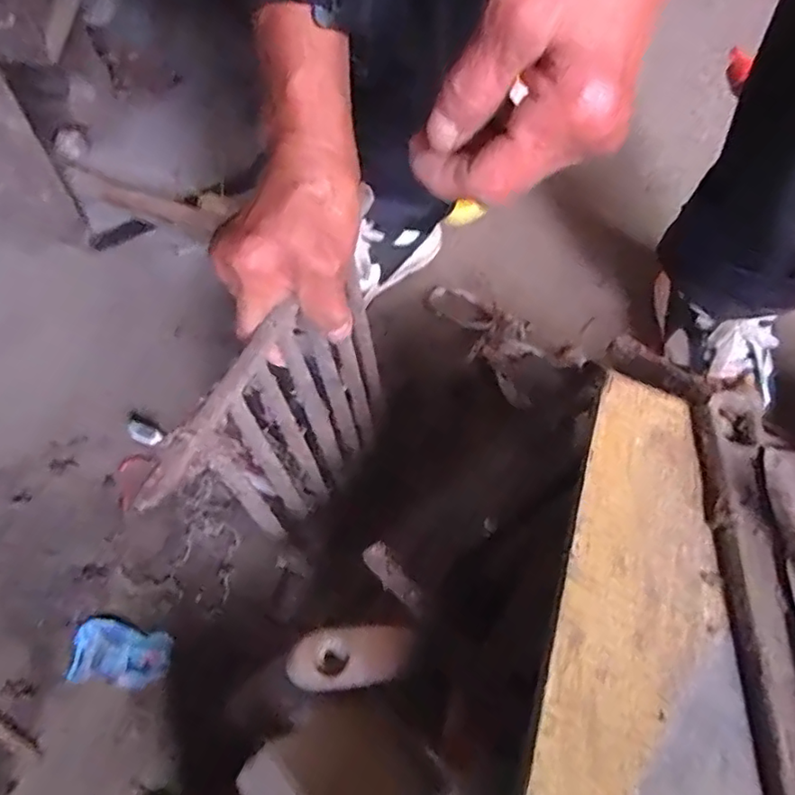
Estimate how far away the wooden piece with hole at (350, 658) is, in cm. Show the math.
Endpoints: (286, 664), (411, 653)
Actual span ≈ 6.4 cm
Span in the image = sqrt((411 - 286)^2 + (664 - 653)^2) = 125 px
Focal length ≈ 590 px
Distance = focal length * actual span / span in the image = 590 * 6.4 / 125 = 30.2 cm
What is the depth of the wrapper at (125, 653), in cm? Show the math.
Endpoints: (71, 654), (171, 653)
Actual span ≈ 7.6 cm
Span in the image = sqrt((171 - 71)^2 + (654 - 653)^2) = 100 px
Distance = focal length * actual span / span in the image = 590 * 7.6 / 100 = 44.8 cm
